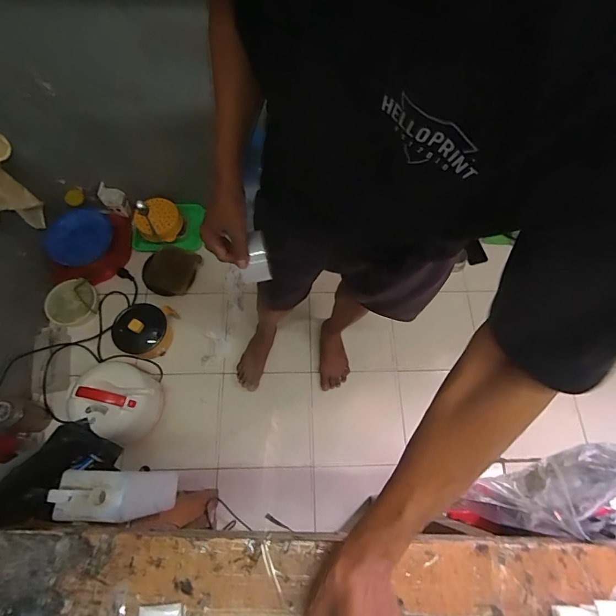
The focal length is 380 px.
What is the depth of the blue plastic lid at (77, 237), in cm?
141.6
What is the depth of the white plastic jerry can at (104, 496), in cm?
55.8
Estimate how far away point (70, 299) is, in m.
1.312
